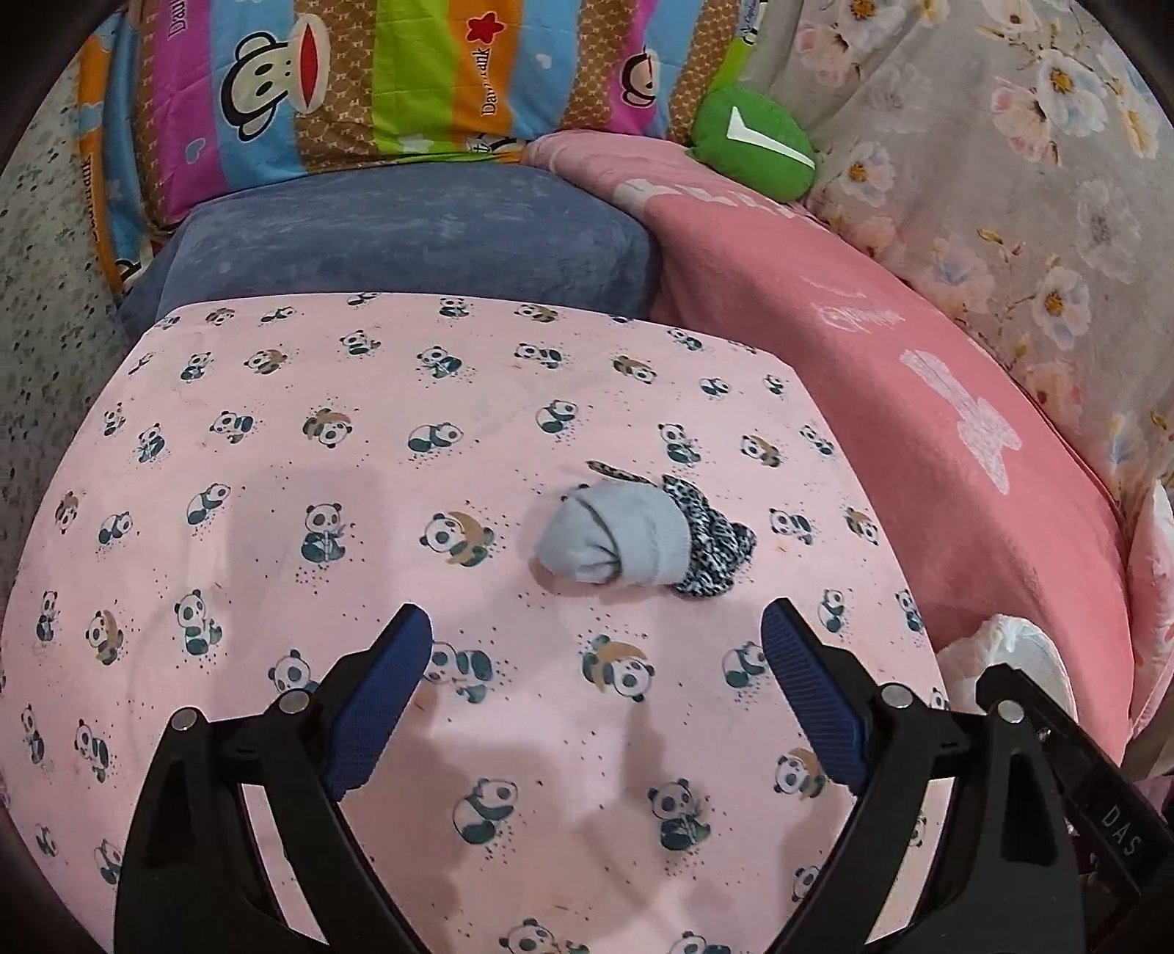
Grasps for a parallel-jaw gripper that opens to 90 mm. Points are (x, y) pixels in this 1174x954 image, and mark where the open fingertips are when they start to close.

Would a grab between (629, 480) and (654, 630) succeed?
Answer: Yes

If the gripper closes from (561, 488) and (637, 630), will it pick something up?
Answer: Yes

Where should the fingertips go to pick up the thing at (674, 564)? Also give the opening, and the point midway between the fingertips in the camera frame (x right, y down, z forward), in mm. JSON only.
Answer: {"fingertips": [[536, 512], [693, 597]], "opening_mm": 88, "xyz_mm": [8, 36, 218]}

